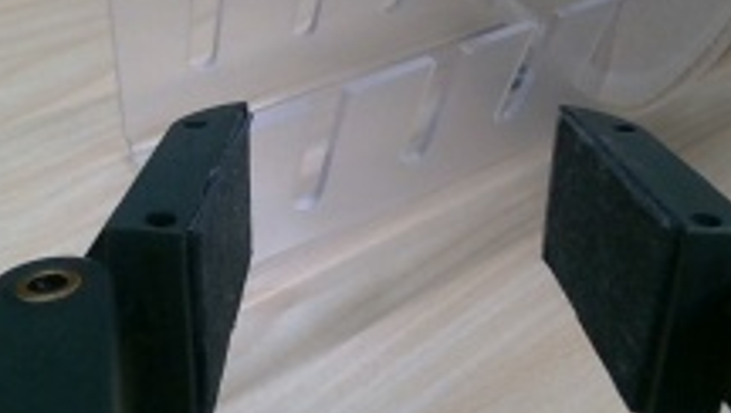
Estimate depth: the rack at pixel (316, 66).
[A] 27.0 centimeters
[B] 47.3 centimeters
[C] 145.1 centimeters
[D] 82.8 centimeters
A

Where along the depth axis is point (363, 390), counting from the camera?
[A] 13.3 centimeters
[B] 20.6 centimeters
[C] 8.6 centimeters
B

which one closer to camera, point (648, 147) or point (610, 11)?
[A] point (648, 147)
[B] point (610, 11)
A

Work out how far point (692, 221) is from the camera's viewpoint.
[A] 7.9 centimeters
[B] 1.7 centimeters
[C] 3.6 centimeters
A

How far is point (238, 72) from where the picture was taken?
[A] 24.8 centimeters
[B] 77.9 centimeters
[C] 14.0 centimeters
[D] 43.9 centimeters
A

What's the length of the vector from point (363, 390) to the rack at pixel (316, 66)?
[A] 12.2 centimeters
[B] 6.1 centimeters
A

How far does point (665, 42) lie from the point of view of this shot?
[A] 22.2 centimeters
[B] 35.7 centimeters
A

